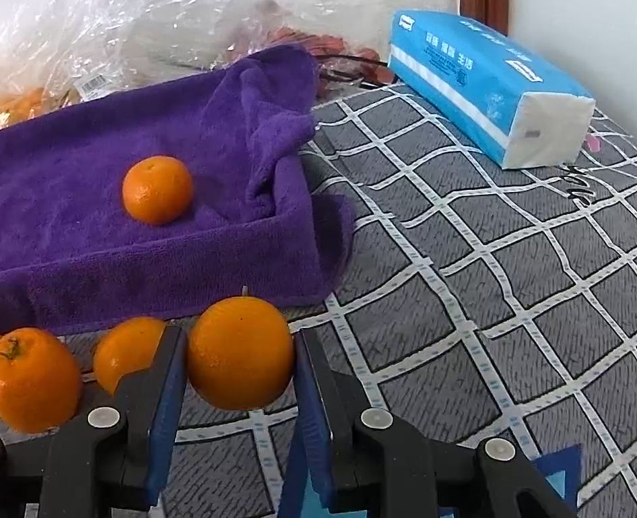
**For the blue tissue pack seen at [489, 92] and the surface at [322, 312], which is farther from the camera? Reply in plain English.**
Farther: the blue tissue pack seen at [489, 92]

**The purple towel tray seen at [98, 260]: more than 9.7 inches from the lens or not? Answer yes or no.**
No

**I need to know which is nearer the camera, the surface at [254, 184] or the surface at [147, 280]. Reply in plain English.**
The surface at [147, 280] is in front.

**What's the spatial distance between the purple towel tray seen at [98, 260] and the blue tissue pack seen at [489, 92], in inches? Reply in plain English.**
Close to 9.2 inches.

**Is the surface at [15, 327] in excess of 13 inches from the lens? Answer yes or no.**
No

**Give the depth of the surface at [458, 382] relative to the camera. Use inches. Reply in plain English.**
Depth: 5.5 inches.

**Check whether the distance from the camera to the surface at [570, 273] exceeds 20 inches. Answer yes or no.**
No

